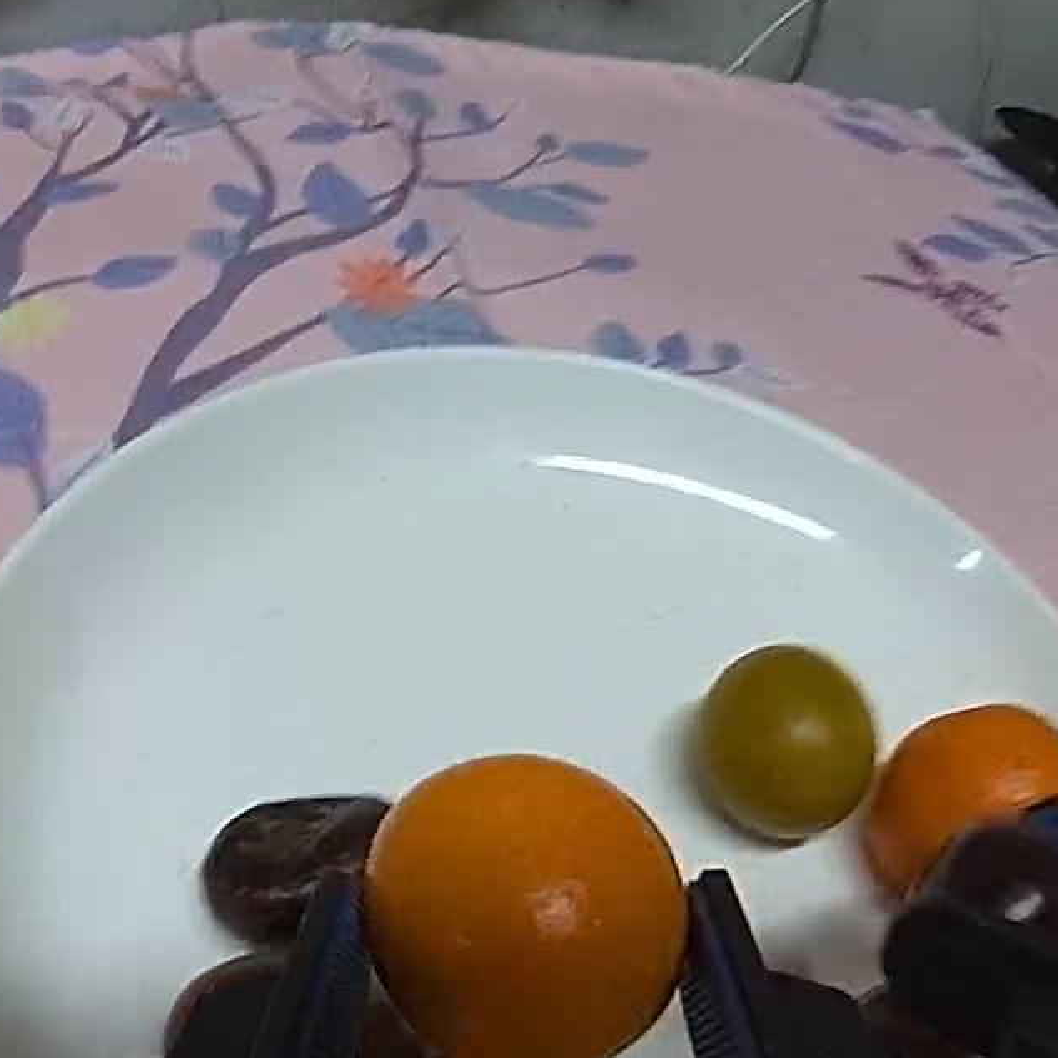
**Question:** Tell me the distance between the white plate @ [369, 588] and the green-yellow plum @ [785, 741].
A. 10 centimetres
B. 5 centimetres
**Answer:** A

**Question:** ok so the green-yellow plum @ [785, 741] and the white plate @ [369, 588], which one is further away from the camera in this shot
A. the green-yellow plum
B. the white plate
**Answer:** B

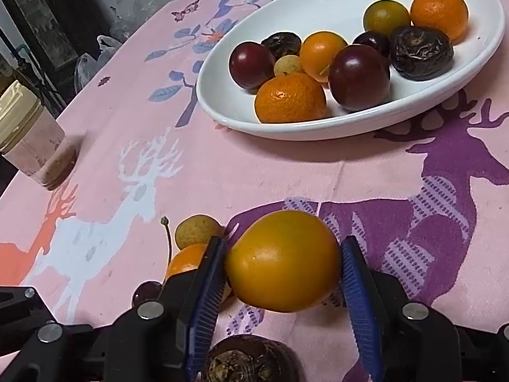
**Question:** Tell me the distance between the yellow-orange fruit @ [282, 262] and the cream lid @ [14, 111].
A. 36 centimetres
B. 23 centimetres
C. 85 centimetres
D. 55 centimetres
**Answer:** A

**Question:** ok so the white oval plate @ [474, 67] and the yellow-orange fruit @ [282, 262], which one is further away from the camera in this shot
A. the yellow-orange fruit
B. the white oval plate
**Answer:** B

